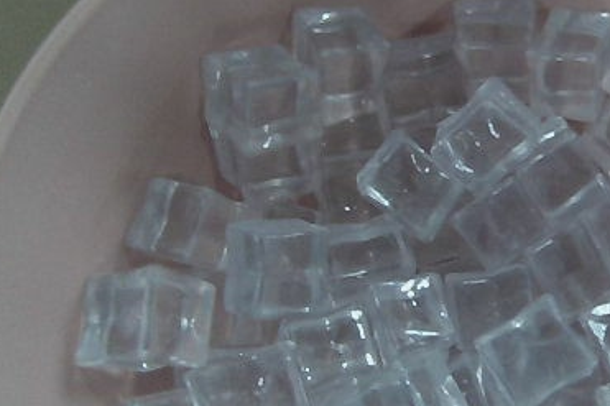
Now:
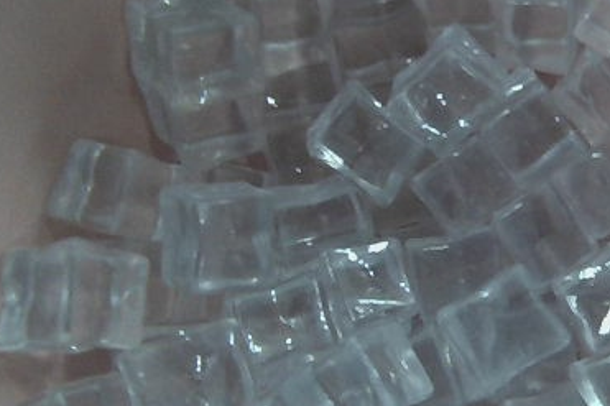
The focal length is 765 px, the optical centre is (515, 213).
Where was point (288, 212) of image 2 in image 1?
[340, 248]
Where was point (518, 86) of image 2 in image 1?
[550, 133]
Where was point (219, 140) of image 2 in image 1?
[280, 181]
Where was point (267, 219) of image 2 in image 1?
[320, 253]
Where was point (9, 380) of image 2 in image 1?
[89, 394]
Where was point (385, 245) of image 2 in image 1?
[426, 281]
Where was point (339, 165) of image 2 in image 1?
[385, 205]
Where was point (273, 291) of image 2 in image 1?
[327, 319]
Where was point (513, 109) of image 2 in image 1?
[546, 154]
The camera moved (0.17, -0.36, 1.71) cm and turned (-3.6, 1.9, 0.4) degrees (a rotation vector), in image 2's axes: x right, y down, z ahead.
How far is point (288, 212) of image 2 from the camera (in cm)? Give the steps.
Match in image 1: (340, 248)
Lens distortion: small
Without the rotation = (340, 248) rotated by (3.6, -1.9, -0.4) degrees = (313, 201)
Disparity in x = 313 − 288 = 25 px
Pixels from centre = 313 − 515 = -202 px
Depth = (focal length × move right − pixels from centre × move ahead) ÷ disparity = (765 × 0.17 − (-202) × 1.71) ÷ 25 = (130.05 − (-345.42)) ÷ 25 = 475.47 ÷ 25 = 19.0 cm
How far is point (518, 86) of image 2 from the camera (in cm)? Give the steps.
Match in image 1: (550, 133)
Lens distortion: small
Without the rotation = (550, 133) rotated by (3.6, -1.9, -0.4) degrees = (524, 84)
Disparity in x = 524 − 518 = 6 px, too small to triangulate
Estimated depth ≈ 19.3 cm
